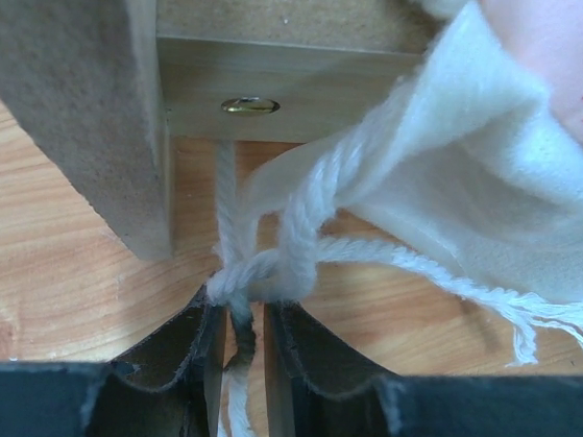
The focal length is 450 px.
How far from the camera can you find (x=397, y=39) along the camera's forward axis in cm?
5.6

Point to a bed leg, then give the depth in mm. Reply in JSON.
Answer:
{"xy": [81, 120], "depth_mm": 43}

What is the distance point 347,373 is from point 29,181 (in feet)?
0.459

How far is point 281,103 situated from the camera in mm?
78

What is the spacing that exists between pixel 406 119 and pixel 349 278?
0.408 ft

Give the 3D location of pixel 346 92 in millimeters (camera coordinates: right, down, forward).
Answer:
(9, -20, 73)

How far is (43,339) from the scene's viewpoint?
14.7cm

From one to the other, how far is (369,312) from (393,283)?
1.5 cm

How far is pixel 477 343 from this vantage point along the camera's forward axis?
0.184 m

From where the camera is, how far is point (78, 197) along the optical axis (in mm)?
160

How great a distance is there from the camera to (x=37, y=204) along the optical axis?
156 mm

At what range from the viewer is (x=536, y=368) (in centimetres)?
18.8

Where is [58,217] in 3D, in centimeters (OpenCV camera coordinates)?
(-8.5, 0.0, 15.7)

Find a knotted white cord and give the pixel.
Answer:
(273,267)

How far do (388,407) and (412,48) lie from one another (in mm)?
42

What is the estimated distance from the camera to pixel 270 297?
118mm

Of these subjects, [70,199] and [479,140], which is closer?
[479,140]

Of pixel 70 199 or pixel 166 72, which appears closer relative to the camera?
pixel 166 72
